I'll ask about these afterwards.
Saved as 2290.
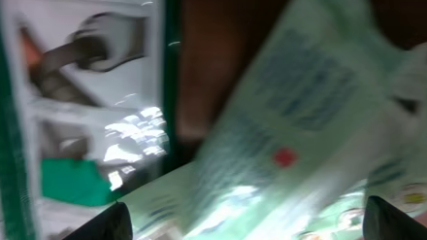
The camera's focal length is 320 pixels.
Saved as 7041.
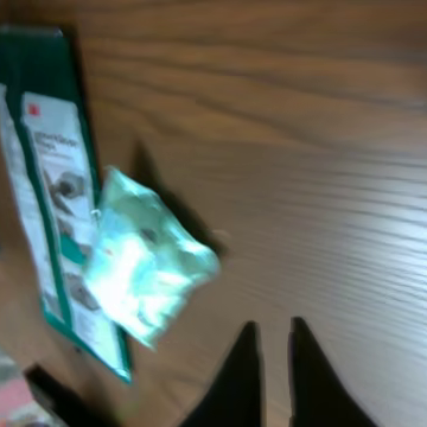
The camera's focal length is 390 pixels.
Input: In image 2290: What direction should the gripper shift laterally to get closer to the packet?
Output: left
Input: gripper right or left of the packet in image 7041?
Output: right
